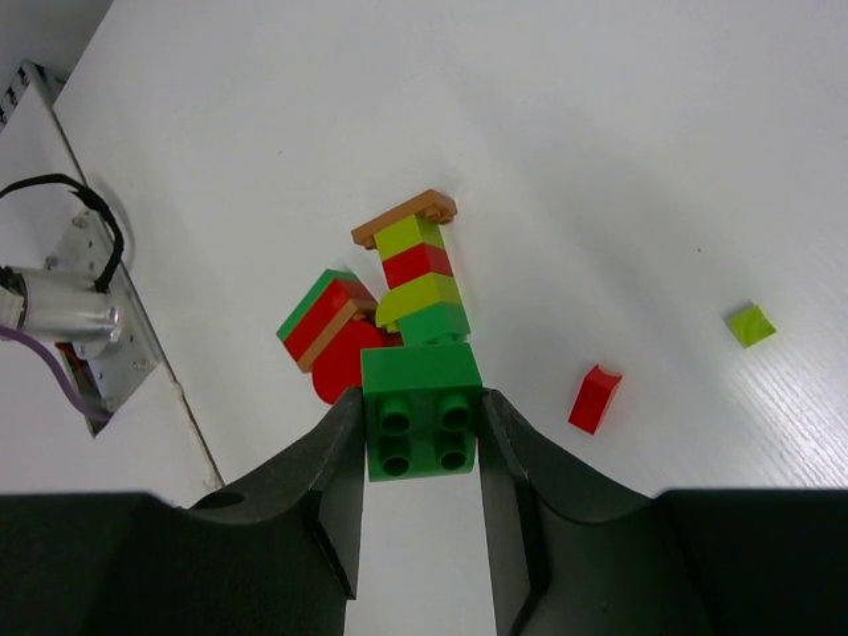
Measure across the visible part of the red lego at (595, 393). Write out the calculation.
Physical size: about 3.3 cm
Edges: (579, 427), (605, 373)
Size in the image = sqrt((605 - 579)^2 + (427 - 373)^2) = 60 px
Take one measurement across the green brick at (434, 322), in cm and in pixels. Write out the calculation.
Physical size: about 4.2 cm
Edges: (399, 326), (467, 320)
Size in the image = sqrt((467 - 399)^2 + (326 - 320)^2) = 68 px
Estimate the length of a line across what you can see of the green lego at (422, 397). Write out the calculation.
Physical size: about 3.6 cm
Edges: (419, 346), (428, 475)
Size in the image = sqrt((428 - 419)^2 + (475 - 346)^2) = 129 px
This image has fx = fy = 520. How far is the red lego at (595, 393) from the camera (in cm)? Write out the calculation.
Depth = focal length * physical size / size in the image = 520 * 3.3 / 60 = 28.6 cm
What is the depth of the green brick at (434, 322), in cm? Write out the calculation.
Depth = focal length * physical size / size in the image = 520 * 4.2 / 68 = 32.1 cm
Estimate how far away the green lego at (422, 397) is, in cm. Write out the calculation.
Depth = focal length * physical size / size in the image = 520 * 3.6 / 129 = 14.5 cm
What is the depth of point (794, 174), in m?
0.253
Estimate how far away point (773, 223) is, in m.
0.257
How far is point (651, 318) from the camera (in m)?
0.282
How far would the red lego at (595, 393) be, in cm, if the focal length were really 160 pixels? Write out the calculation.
Depth = focal length * physical size / size in the image = 160 * 3.3 / 60 = 8.8 cm
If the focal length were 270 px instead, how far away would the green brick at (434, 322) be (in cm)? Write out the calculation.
Depth = focal length * physical size / size in the image = 270 * 4.2 / 68 = 16.7 cm
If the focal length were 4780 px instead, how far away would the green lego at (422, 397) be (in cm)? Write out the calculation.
Depth = focal length * physical size / size in the image = 4780 * 3.6 / 129 = 133.4 cm
